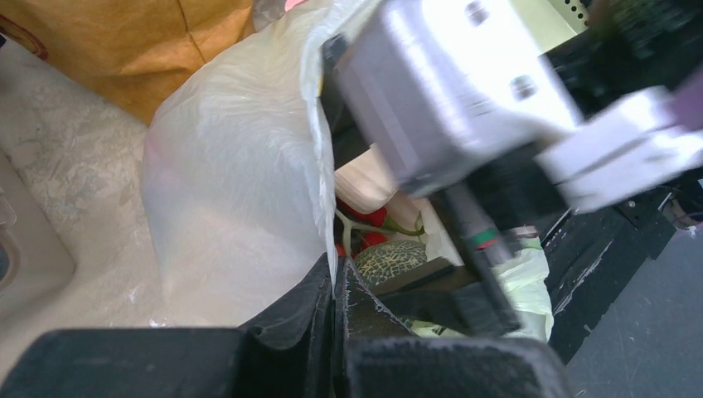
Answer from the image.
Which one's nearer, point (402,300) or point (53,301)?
point (402,300)
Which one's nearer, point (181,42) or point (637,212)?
point (181,42)
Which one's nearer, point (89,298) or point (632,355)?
point (89,298)
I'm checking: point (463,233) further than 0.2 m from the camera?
no
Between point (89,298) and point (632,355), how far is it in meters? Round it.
0.63 m
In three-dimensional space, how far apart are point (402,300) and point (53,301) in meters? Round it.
0.37 m
